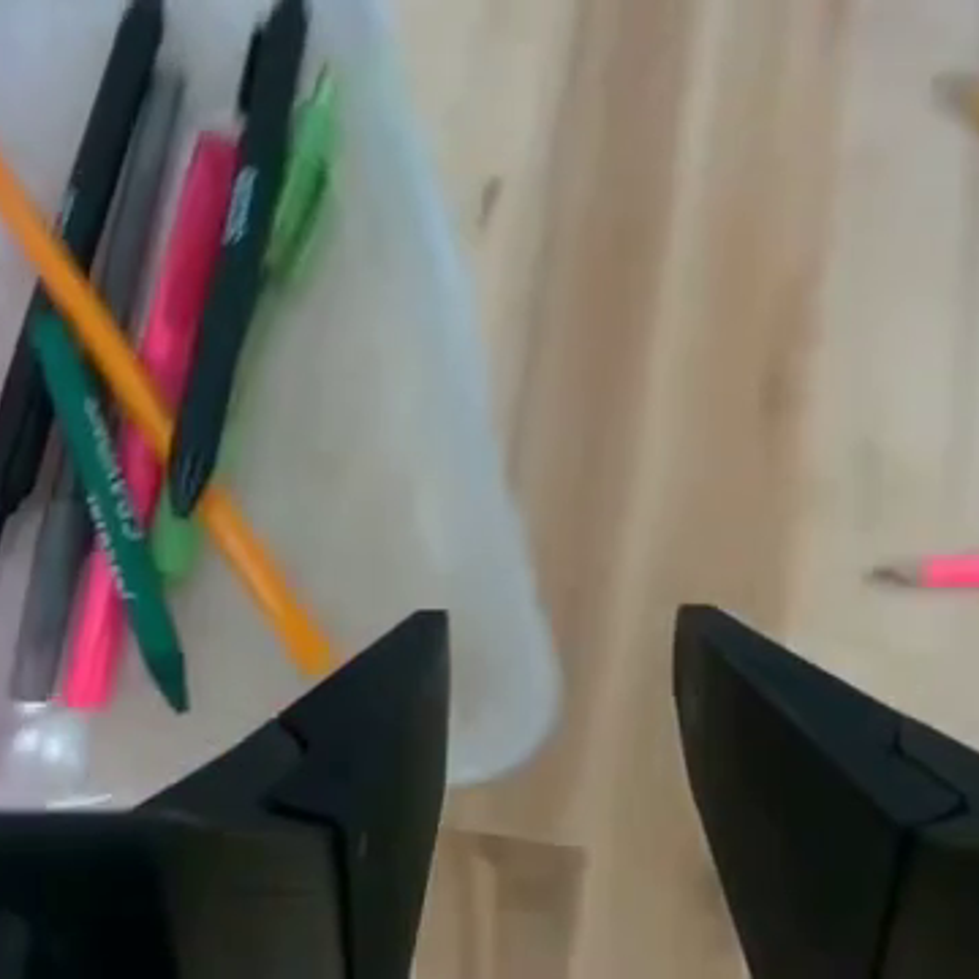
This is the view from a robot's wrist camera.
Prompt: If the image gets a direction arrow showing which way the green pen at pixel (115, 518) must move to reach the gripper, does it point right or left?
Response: right

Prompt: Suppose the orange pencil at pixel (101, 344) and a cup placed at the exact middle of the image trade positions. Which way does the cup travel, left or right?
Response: left

